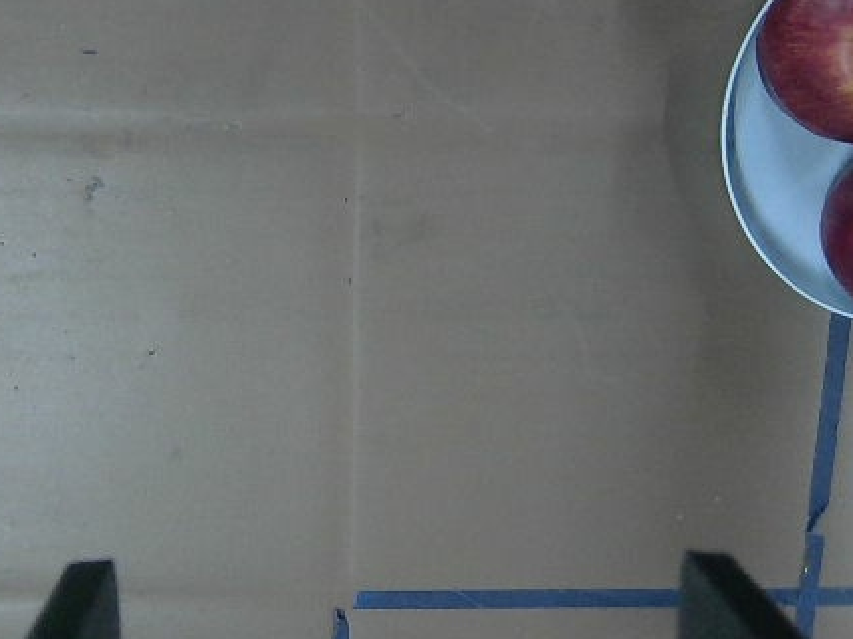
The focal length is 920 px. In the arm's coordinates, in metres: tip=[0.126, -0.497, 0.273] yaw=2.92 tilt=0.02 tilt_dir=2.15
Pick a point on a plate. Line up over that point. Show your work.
Plate: at (782, 167)
Going straight down, the gripper lands at: (346, 303)
Offset right in the image ≈ 0.196 m
Offset up in the image ≈ 0.058 m
Image right, in the arm's axes = (cos(yaw), sin(yaw)) = (cos(2.92), sin(2.92)) = (-0.976, 0.220)
Image up, in the arm's axes = (-sin(yaw), cos(yaw)) = (-0.220, -0.976)
Move = offset right × image right + offset up × image up = 0.196 × (-0.976, 0.220) + 0.058 × (-0.220, -0.976) = (-0.204, -0.013) m
Goal = tip + move = (0.126, -0.497) + (-0.204, -0.013) = (-0.078, -0.510) m
Length of the move = √((-0.204)² + (-0.013)²) = 0.204 m
Lined up already (within 0.02 m)? 0.204 ≥ 0.02, so no
